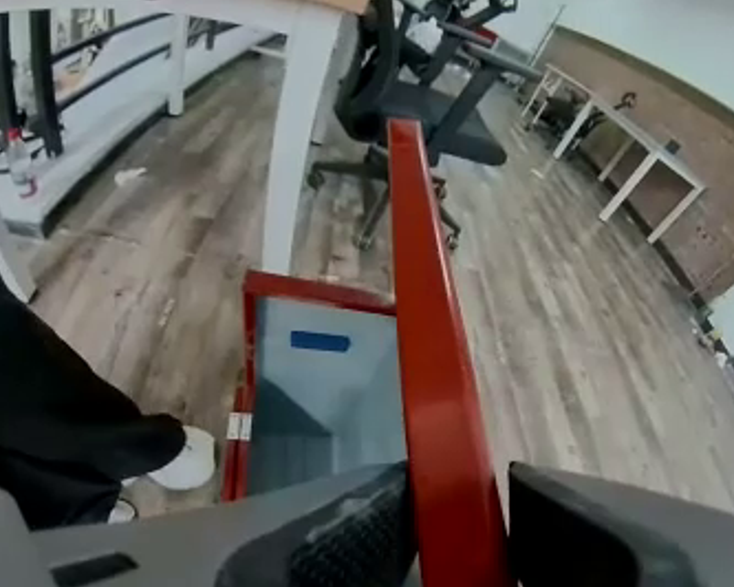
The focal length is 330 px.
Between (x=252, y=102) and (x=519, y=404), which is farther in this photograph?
(x=252, y=102)

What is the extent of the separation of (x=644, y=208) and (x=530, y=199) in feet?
5.55

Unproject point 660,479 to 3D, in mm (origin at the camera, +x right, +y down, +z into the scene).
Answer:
(1024, 706, 804)

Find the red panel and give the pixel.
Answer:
(437,391)

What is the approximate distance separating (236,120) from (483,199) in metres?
1.35

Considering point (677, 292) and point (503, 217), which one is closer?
point (503, 217)

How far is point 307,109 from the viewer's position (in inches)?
18.07

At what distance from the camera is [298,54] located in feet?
1.31

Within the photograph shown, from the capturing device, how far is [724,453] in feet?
3.04

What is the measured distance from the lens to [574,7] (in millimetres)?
3570

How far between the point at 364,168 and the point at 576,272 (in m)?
1.21

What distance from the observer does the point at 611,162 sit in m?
2.90

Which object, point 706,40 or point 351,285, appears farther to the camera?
point 706,40

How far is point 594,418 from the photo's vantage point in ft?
3.08

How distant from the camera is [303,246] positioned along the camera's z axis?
1.14m

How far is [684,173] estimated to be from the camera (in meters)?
1.77

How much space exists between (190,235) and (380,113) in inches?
27.23

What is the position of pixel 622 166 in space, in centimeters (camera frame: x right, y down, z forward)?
(268.6, -144.6, 278.2)
